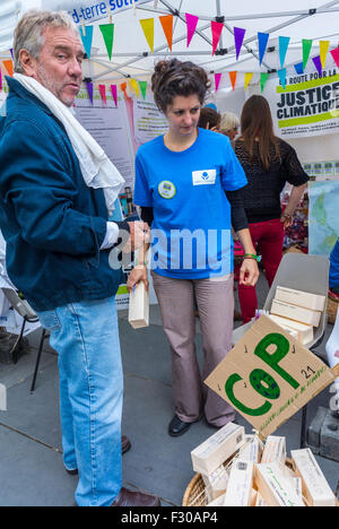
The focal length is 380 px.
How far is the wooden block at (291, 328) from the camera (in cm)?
194.1
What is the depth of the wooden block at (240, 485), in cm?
129.8
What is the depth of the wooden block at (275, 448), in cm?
152.4
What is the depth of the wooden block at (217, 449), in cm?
153.5
